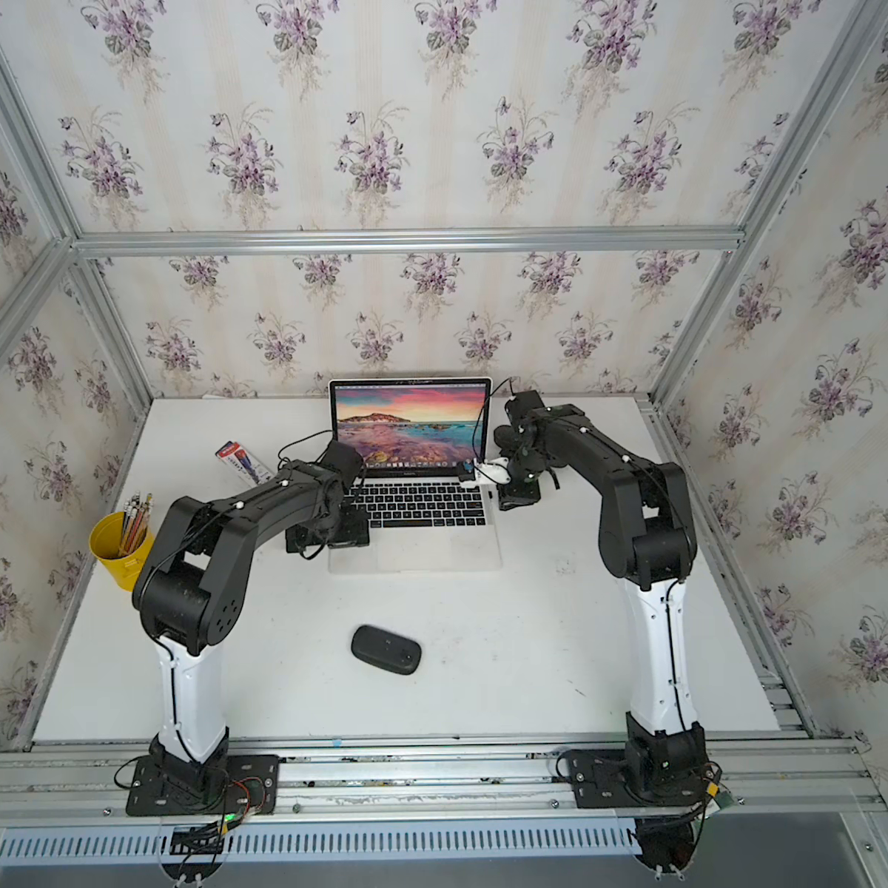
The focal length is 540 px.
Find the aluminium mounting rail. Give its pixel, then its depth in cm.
(9, 789), 75.3 cm
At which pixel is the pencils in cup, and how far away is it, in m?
(136, 518), 0.840 m
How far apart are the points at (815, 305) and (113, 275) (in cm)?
123.0
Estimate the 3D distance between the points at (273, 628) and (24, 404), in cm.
54.4
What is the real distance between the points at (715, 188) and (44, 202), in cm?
112.4
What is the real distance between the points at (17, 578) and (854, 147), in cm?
140.0
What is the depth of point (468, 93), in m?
0.82
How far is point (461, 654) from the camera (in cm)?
86.9
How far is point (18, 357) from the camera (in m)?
0.86
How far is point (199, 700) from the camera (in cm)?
58.0
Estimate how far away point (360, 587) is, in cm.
93.3
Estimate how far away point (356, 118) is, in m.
0.85
